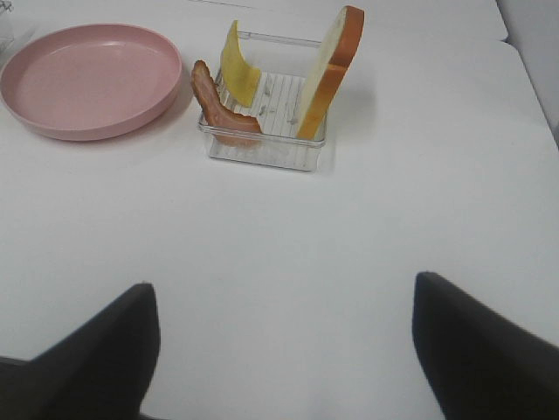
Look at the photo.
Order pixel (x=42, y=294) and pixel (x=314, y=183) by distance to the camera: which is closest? The closer one is pixel (x=42, y=294).
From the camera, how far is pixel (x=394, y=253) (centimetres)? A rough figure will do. 41 centimetres or so.
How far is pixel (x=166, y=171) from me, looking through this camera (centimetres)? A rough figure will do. About 46 centimetres.
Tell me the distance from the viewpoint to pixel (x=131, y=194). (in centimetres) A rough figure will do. Depth: 44 centimetres.
